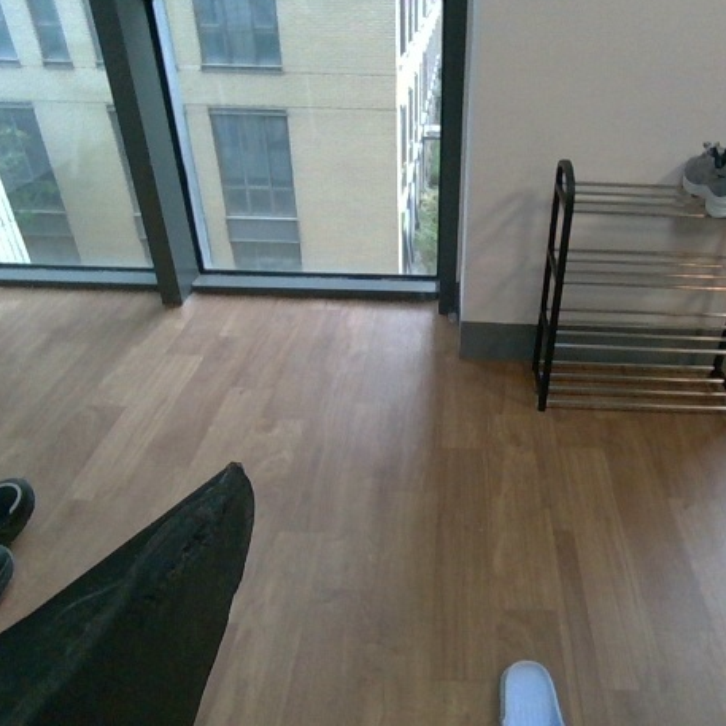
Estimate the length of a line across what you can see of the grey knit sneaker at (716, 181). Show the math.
Real size ≈ 13.3 cm
Edges: (712, 144), (720, 217)
Size in pixels = √((720 - 712)² + (217 - 144)²) = 73 px
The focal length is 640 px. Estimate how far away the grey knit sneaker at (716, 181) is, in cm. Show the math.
Depth = focal length × real size / size in pixels = 640 × 13.3 / 73 = 116.6 cm
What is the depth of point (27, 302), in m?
1.624
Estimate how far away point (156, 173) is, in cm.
157.8
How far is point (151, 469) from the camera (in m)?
1.131
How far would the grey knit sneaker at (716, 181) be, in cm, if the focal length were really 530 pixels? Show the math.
Depth = focal length × real size / size in pixels = 530 × 13.3 / 73 = 96.6 cm
